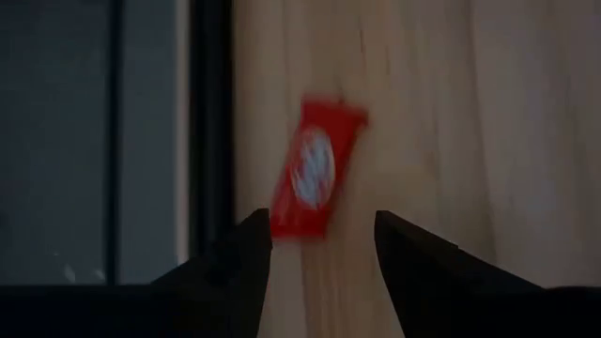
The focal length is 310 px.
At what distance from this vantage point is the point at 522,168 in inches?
5.05

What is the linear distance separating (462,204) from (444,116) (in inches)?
1.59

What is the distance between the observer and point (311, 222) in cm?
14.6

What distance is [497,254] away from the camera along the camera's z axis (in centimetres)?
12.9

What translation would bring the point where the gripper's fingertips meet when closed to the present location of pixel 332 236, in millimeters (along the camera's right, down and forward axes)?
(5, 13, 42)

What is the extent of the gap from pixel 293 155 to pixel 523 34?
4.55 inches

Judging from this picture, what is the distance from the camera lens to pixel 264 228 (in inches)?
3.50

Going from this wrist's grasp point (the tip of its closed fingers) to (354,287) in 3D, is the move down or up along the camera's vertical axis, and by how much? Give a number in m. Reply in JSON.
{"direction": "down", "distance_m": 0.037}

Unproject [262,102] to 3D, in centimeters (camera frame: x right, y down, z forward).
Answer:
(-2.2, -3.8, 16.9)

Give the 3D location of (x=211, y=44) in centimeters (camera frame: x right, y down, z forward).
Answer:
(-5.0, -7.0, 16.6)

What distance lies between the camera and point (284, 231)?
0.149 m

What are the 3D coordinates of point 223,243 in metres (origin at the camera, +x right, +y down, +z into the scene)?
(-0.020, 0.018, 0.077)

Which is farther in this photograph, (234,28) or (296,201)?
(234,28)

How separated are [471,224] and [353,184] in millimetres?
55

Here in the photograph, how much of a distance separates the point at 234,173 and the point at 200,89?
0.159 feet

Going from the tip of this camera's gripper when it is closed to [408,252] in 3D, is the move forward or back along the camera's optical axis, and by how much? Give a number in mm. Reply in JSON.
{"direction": "back", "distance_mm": 27}

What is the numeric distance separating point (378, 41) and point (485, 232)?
0.102 meters

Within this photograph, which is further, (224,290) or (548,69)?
(548,69)

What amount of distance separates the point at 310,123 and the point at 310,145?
0.42 inches

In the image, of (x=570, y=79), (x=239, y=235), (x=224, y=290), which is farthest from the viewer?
(x=570, y=79)

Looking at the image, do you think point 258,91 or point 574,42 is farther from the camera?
point 258,91

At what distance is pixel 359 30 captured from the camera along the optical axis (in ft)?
0.509

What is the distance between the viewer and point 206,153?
158 mm

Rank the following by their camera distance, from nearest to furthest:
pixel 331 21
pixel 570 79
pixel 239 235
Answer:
pixel 239 235 < pixel 570 79 < pixel 331 21

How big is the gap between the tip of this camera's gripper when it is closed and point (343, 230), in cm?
4.3

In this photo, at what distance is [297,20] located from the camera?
0.166 metres

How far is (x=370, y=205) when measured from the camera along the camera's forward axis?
0.147 m
